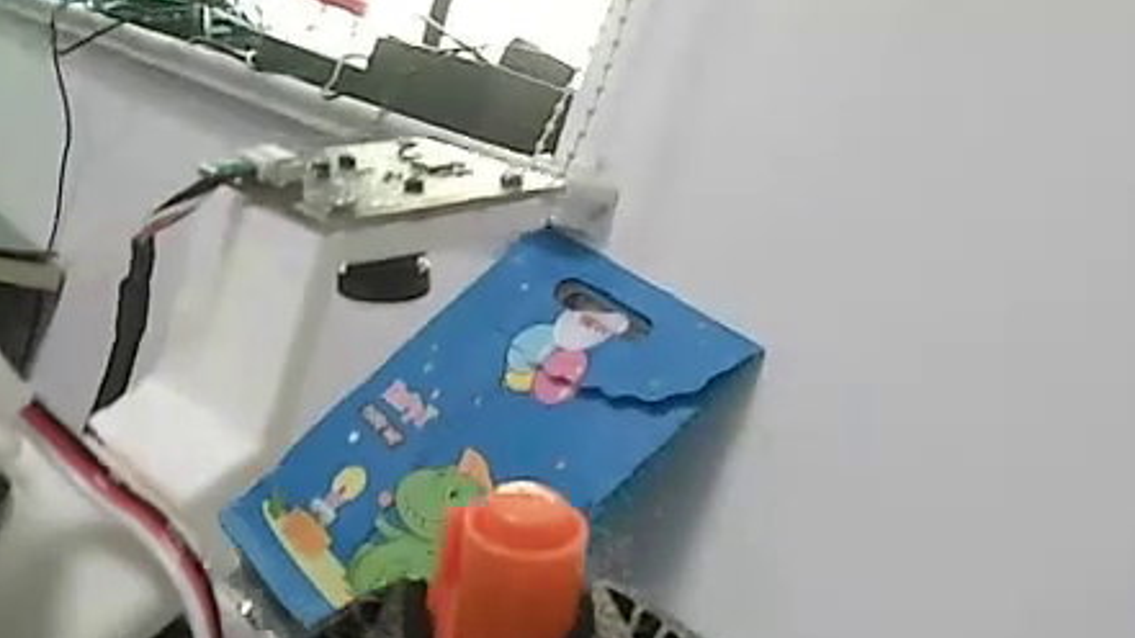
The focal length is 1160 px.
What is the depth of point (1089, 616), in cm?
47.5
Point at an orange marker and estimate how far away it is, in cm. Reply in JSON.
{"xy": [508, 587], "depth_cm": 12.0}
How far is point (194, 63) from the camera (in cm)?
107.7
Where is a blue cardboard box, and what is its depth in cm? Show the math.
Location: (564, 369)
Opposite edges: (295, 617), (657, 288)
Apparent size = √((657 - 295)² + (617 - 288)²) = 489 px
Actual size ≈ 26.1 cm
Depth = focal length · actual size / apparent size = 1160 · 26.1 / 489 = 61.9 cm
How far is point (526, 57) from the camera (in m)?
0.85
